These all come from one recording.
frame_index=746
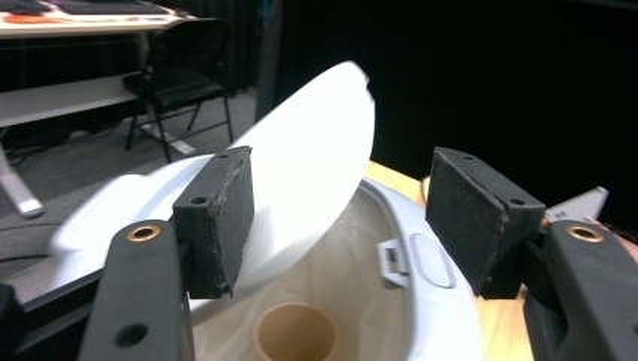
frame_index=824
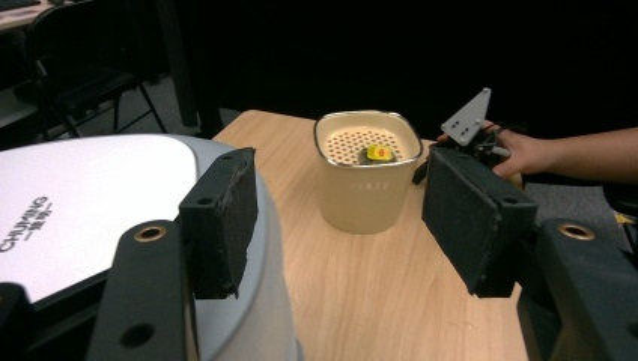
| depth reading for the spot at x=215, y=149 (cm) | 22 |
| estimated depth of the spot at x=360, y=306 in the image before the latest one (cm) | 26 |
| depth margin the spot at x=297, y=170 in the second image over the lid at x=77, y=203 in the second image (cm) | 43 |
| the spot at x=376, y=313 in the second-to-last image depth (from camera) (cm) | 24 |
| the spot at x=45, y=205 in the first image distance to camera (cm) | 140 |
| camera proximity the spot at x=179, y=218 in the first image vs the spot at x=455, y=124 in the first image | spot at x=179, y=218 in the first image |
